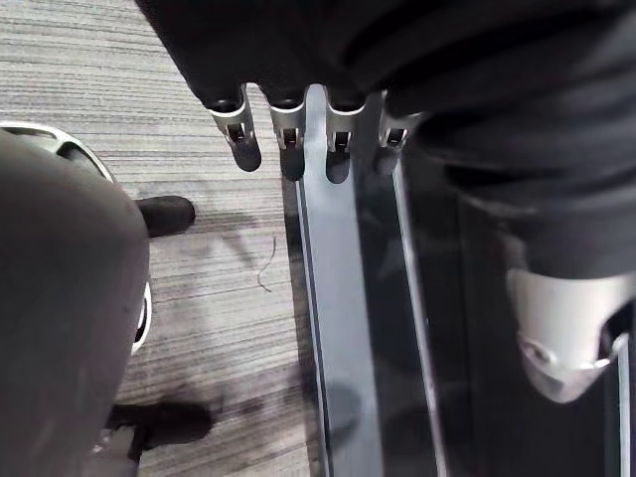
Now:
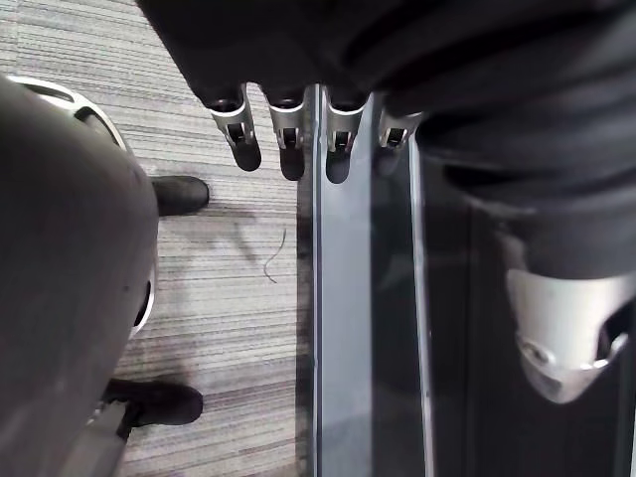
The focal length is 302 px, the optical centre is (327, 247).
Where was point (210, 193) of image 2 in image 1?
[195, 210]
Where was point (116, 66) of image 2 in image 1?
[87, 93]
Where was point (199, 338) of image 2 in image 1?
[200, 355]
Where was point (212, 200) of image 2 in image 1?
[197, 216]
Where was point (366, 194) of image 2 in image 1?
[349, 195]
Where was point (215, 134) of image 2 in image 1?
[194, 150]
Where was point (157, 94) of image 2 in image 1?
[131, 117]
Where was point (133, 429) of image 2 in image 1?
[144, 452]
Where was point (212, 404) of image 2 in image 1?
[219, 419]
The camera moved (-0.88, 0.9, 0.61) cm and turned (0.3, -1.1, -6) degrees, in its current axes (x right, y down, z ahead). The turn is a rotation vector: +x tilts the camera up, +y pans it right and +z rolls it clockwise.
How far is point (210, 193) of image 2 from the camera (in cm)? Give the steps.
In image 1: (195, 210)
Lens distortion: small
Corrected for the turn = (195, 210) rotated by (-0.3, 1.1, 6) degrees = (206, 199)
Disparity in y = 199 - 193 = 6 px, too small to triangulate
Estimated depth ≈ 56.2 cm
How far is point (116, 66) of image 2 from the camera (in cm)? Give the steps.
In image 1: (87, 93)
Lens distortion: small
Corrected for the turn = (87, 93) rotated by (-0.3, 1.1, 6) degrees = (114, 74)
Disparity in y = 74 - 66 = 8 px, too small to triangulate
Estimated depth ≈ 50.5 cm
